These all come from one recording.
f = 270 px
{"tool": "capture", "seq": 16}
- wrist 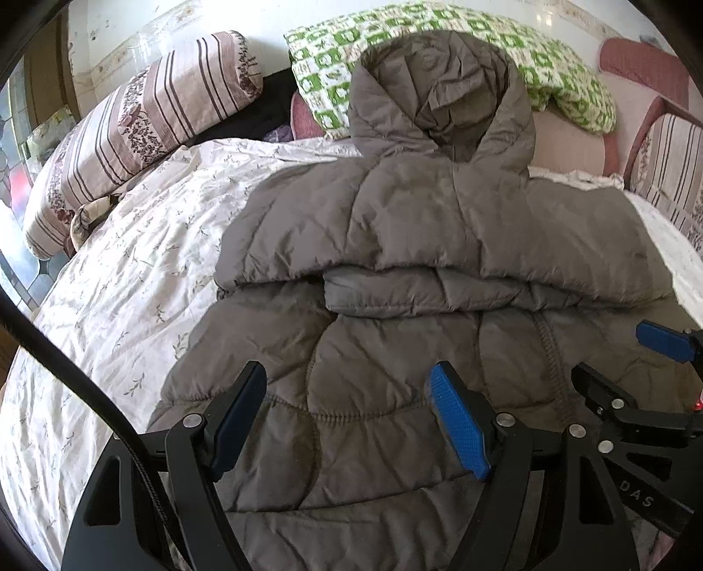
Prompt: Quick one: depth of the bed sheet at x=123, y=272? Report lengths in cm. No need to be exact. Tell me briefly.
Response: Estimated at 27 cm.

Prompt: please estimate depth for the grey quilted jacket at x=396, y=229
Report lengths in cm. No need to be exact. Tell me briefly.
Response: Around 16 cm.

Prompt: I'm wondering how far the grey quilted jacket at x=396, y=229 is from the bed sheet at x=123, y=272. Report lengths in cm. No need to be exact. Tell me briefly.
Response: About 35 cm.

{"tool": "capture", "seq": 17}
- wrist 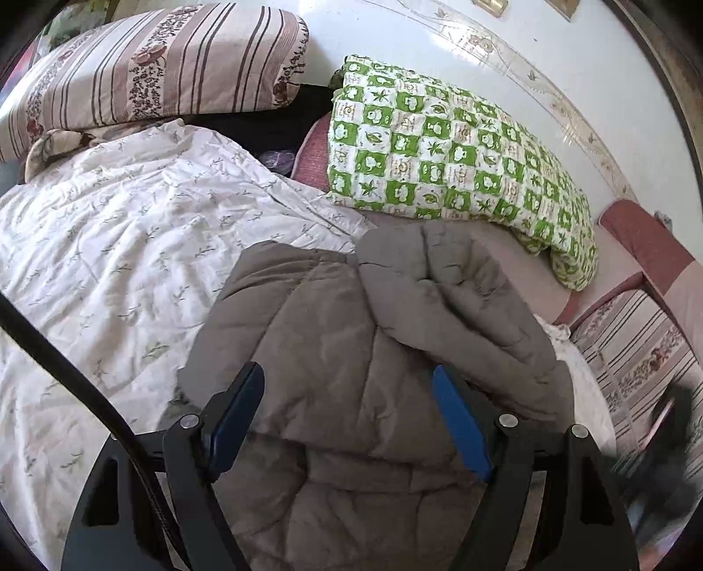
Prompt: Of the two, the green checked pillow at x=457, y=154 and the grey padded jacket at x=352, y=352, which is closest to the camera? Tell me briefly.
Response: The grey padded jacket, I think.

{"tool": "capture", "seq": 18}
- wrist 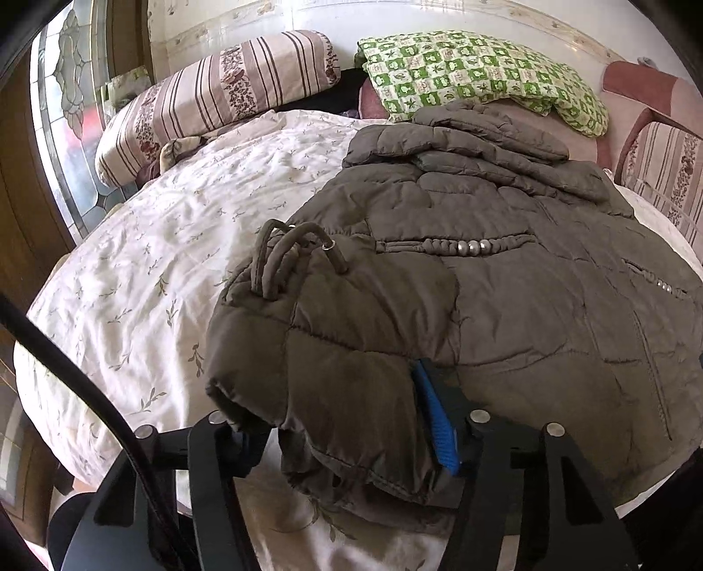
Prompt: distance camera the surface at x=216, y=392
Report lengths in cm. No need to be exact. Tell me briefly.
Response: 7 cm.

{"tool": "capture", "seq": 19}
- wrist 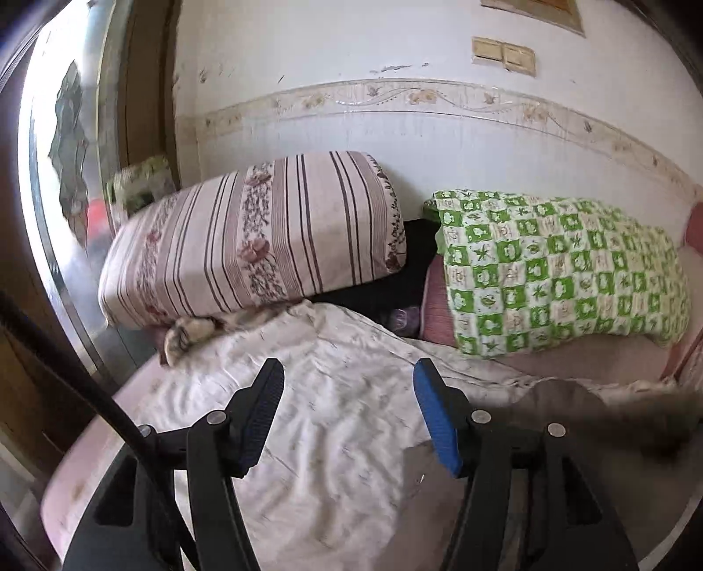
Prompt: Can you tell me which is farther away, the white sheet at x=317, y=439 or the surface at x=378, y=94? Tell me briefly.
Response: The surface at x=378, y=94 is further.

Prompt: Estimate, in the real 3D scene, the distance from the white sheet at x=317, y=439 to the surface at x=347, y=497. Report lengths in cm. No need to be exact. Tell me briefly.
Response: Roughly 10 cm.

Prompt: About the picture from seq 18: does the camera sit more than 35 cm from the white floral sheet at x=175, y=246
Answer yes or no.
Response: No

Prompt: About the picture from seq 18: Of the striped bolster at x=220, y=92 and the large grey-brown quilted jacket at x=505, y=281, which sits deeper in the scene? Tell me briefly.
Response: The striped bolster is the more distant one.

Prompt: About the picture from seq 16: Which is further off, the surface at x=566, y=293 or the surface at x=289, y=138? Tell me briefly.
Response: The surface at x=289, y=138, by depth.

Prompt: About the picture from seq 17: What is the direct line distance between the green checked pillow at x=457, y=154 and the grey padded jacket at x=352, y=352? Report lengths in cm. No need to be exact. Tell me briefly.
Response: ~35 cm

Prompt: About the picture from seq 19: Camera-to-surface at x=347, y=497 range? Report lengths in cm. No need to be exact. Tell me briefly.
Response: It's about 28 cm away.

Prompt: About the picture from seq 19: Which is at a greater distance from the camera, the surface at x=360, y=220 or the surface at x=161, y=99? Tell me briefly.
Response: That's the surface at x=161, y=99.

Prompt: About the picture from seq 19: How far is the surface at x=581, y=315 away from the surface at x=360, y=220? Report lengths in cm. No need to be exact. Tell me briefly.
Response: 42 cm

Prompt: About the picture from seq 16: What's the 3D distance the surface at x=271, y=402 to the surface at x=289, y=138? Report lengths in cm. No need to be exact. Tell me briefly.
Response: Roughly 53 cm.

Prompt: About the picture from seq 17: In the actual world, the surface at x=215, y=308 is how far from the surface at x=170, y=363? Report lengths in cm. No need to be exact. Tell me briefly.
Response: Just about 7 cm.

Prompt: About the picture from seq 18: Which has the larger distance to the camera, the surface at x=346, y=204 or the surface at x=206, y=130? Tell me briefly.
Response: The more distant is the surface at x=206, y=130.

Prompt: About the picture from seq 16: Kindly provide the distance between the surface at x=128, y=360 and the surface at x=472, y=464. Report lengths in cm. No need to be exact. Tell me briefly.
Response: 26 cm or so.

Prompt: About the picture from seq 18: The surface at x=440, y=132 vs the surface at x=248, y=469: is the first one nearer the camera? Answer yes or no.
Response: No

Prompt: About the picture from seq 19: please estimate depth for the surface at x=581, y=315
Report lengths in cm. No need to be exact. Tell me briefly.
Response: It's roughly 33 cm from the lens.

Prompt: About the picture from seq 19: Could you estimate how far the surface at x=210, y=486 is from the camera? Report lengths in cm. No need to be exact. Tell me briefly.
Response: It's roughly 5 cm from the lens.

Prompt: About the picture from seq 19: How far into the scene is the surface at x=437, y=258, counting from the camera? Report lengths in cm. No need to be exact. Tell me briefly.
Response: 58 cm, roughly.

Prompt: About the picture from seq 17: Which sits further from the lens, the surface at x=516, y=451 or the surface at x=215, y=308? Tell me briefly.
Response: I'd go with the surface at x=215, y=308.

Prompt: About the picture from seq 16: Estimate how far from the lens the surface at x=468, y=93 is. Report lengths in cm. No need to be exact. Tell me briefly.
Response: Roughly 28 cm.

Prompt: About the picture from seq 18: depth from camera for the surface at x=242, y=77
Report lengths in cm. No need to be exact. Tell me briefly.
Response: The depth is 47 cm.

